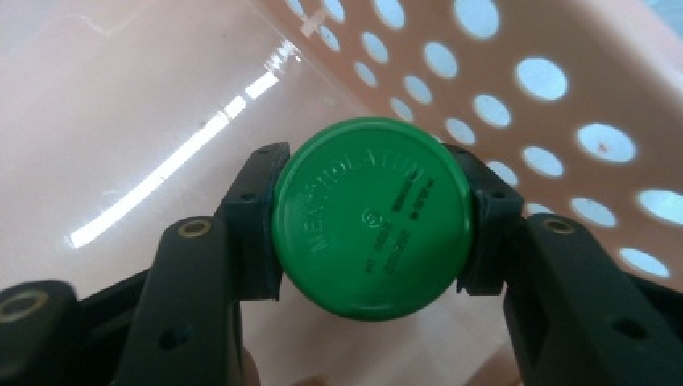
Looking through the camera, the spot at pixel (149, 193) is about 0.118 metres away.
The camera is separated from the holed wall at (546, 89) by 0.058 metres.
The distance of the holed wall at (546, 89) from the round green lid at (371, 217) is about 0.040 metres.
